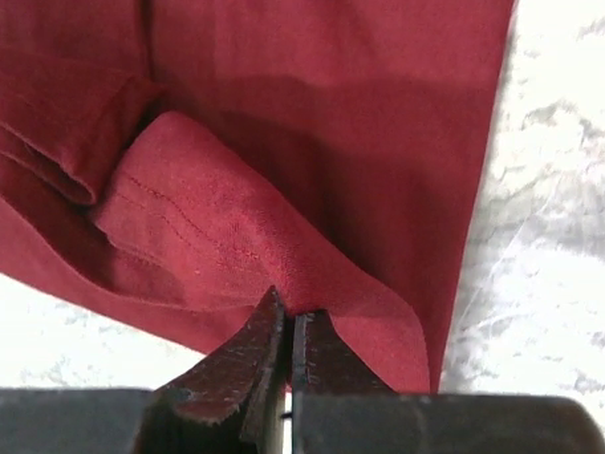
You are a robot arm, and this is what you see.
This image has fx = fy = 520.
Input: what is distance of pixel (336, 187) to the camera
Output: 20.6 cm
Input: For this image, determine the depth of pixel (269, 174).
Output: 21.5 cm
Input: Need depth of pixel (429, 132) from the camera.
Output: 18.6 cm
